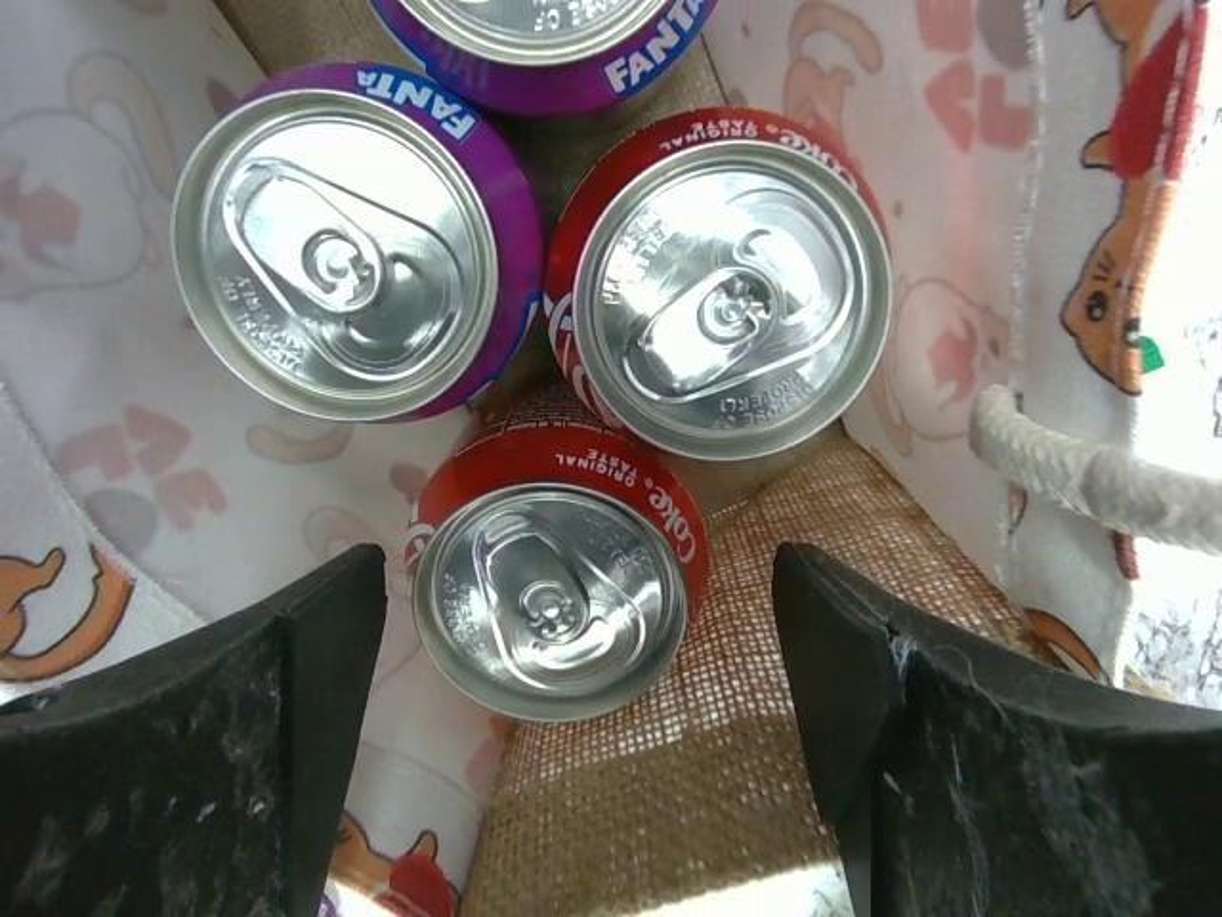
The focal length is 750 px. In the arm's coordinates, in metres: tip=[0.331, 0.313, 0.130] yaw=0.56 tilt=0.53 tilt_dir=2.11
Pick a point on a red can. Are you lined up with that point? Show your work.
Red can: at (558, 545)
Where the gripper would land: (580, 554)
Offset right in the image ~ -0.003 m
Offset up in the image ~ 0.004 m
Image right, in the arm's axes = (cos(yaw), sin(yaw)) = (cos(0.56), sin(0.56)) = (0.847, 0.531)
Image up, in the arm's axes = (-sin(yaw), cos(yaw)) = (-0.531, 0.847)
Move = offset right * image right + offset up * image up = -0.003 * (0.847, 0.531) + 0.004 * (-0.531, 0.847) = (-0.005, 0.002) m
New position = tip + move = (0.331, 0.313) + (-0.005, 0.002) = (0.326, 0.315) m
Length of the move = sqrt((-0.005)**2 + 0.002**2) = 0.005 m
Lined up (within 0.02 m)? 0.005 < 0.02, so yes
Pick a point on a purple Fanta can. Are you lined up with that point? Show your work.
Purple Fanta can: at (545, 58)
Where the gripper would land: (580, 554)
Offset right in the image ~ -0.003 m
Offset up in the image ~ 0.087 m
Image right, in the arm's axes = (cos(yaw), sin(yaw)) = (cos(0.56), sin(0.56)) = (0.847, 0.531)
Image up, in the arm's axes = (-sin(yaw), cos(yaw)) = (-0.531, 0.847)
Move = offset right * image right + offset up * image up = -0.003 * (0.847, 0.531) + 0.087 * (-0.531, 0.847) = (-0.049, 0.072) m
New position = tip + move = (0.331, 0.313) + (-0.049, 0.072) = (0.282, 0.385) m
Length of the move = sqrt((-0.049)**2 + 0.072**2) = 0.087 m
Lined up (within 0.02 m)? 0.087 >= 0.02, so no
